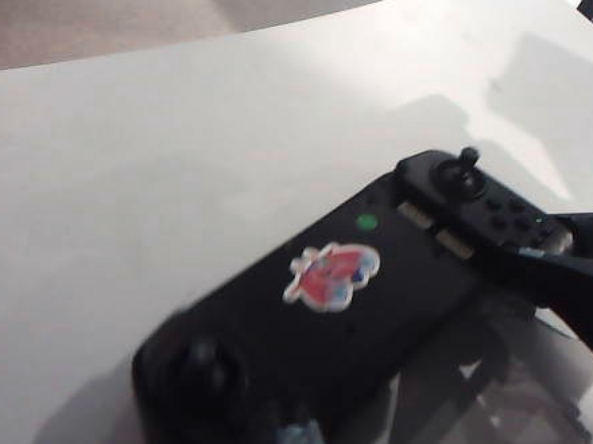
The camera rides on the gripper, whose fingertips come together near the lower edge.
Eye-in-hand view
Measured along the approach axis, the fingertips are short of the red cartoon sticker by 17 cm.
